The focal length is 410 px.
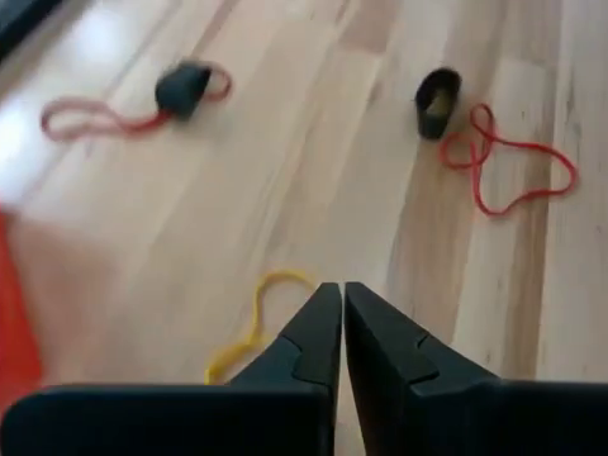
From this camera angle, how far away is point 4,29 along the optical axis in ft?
1.031

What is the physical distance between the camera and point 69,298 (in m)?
0.228

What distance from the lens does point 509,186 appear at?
26.3 centimetres

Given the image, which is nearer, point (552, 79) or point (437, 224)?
point (437, 224)

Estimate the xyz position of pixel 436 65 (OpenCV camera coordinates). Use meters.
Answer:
(0.102, -0.126, 0.316)

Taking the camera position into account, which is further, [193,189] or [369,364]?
[193,189]

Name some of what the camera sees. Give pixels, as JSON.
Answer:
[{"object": "thin yellow band", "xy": [259, 316]}]

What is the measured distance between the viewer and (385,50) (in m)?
0.324

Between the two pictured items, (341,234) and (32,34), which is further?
(32,34)

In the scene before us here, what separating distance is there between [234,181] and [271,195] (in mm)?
26

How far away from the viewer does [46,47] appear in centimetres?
32.6

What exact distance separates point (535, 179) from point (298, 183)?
0.155m

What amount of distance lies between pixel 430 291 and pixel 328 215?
74 mm

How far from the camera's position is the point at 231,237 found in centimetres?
24.6

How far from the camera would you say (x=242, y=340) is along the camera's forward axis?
21.7 centimetres

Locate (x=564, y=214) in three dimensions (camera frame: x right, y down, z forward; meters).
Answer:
(0.163, -0.008, 0.253)

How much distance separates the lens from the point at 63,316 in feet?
0.733

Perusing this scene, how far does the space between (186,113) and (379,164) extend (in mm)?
136
